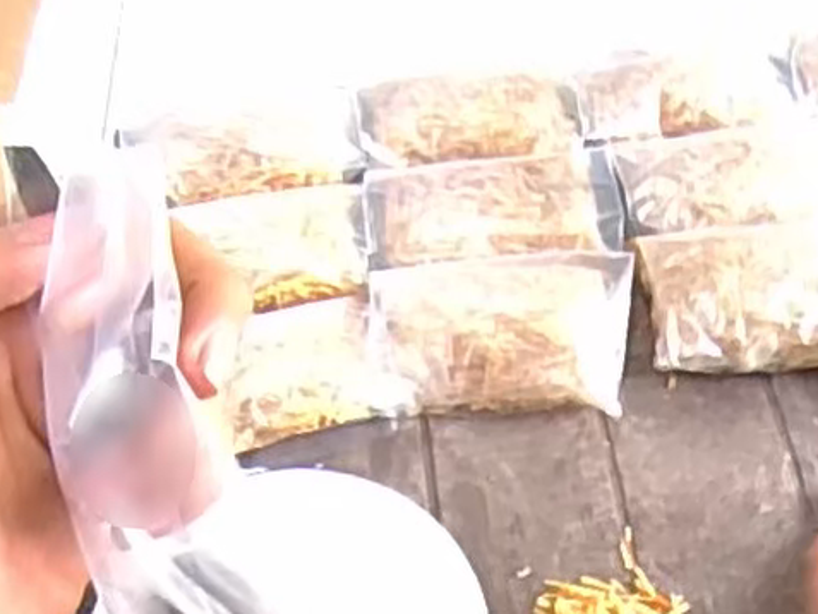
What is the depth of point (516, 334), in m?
0.43
